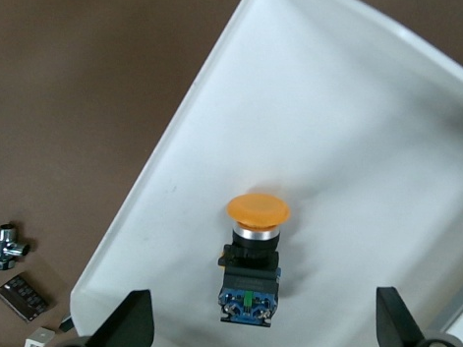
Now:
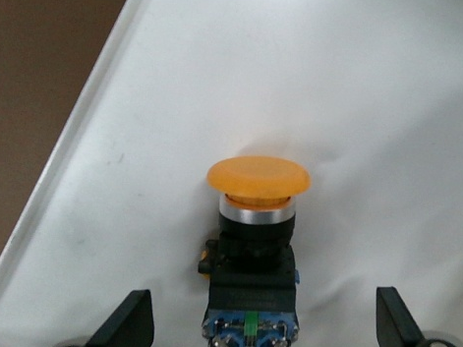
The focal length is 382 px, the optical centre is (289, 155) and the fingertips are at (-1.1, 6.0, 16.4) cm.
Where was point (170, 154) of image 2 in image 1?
[205, 188]
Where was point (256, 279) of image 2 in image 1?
[252, 271]
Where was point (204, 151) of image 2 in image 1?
[226, 188]
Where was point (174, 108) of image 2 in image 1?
[209, 161]
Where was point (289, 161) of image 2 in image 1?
[278, 199]
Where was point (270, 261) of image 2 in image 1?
[262, 262]
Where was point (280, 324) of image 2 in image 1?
[266, 301]
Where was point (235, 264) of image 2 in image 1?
[240, 262]
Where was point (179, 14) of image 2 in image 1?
[216, 103]
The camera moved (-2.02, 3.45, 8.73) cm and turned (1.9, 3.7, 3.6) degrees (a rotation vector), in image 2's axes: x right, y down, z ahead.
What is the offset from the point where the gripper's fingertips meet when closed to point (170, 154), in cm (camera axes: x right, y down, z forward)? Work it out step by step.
Same point in image 1: (205, 188)
Lens distortion: small
With the camera's turn undone = (205, 188) rotated by (-1.9, -3.7, -3.6) degrees = (181, 208)
Shift in y = 208 - 154 = 54 px
Pixels from centre = 208 - 155 = 53 px
Depth = (focal length × move down - pixels from centre × move ahead) / shift = (382 × 3.45 - 53 × 8.73) / 54 = (1317.9 - 462.69) / 54 = 855.21 / 54 = 15.8 cm
Right of the camera = (x - centre x) × depth / focal length = (170 - 289) × 15.8 / 382 = -4.9 cm
Down from the camera = (y - centre y) × depth / focal length = (154 - 155) × 15.8 / 382 = 0.0 cm
From the fingertips = (right, down, depth) - fingertips = (-4.9, 0.0, 15.8) - (-1.1, 6.0, 16.4) = (-3.8, -6.0, -0.6) cm
Is that point where the fingertips would close? no
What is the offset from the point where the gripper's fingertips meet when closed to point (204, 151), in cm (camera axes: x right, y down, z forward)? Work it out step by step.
Same point in image 1: (226, 188)
Lens distortion: small
With the camera's turn undone = (226, 188) rotated by (-1.9, -3.7, -3.6) degrees = (203, 206)
Shift in y = 206 - 151 = 55 px
Pixels from centre = 206 - 155 = 51 px
Depth = (focal length × move down - pixels from centre × move ahead) / shift = (382 × 3.45 - 51 × 8.73) / 55 = (1317.9 - 445.23) / 55 = 872.67 / 55 = 15.9 cm
Right of the camera = (x - centre x) × depth / focal length = (204 - 289) × 15.9 / 382 = -3.5 cm
Down from the camera = (y - centre y) × depth / focal length = (151 - 155) × 15.9 / 382 = -0.2 cm
From the fingertips = (right, down, depth) - fingertips = (-3.5, -0.2, 15.9) - (-1.1, 6.0, 16.4) = (-2.4, -6.2, -0.5) cm
Is that point where the fingertips would close? no
